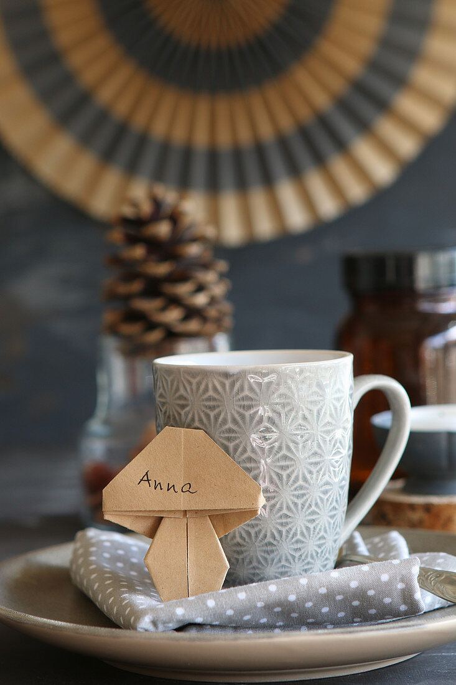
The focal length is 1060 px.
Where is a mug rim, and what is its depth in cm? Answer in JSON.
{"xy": [231, 356], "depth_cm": 48.7}
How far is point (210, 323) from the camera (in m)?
0.68
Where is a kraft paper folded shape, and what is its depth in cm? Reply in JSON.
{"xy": [183, 509], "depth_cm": 41.1}
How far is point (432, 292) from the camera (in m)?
0.61
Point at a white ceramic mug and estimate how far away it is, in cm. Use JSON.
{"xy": [285, 446], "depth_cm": 42.1}
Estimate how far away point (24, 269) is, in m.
0.90
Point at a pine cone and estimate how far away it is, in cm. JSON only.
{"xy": [163, 275], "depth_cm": 66.9}
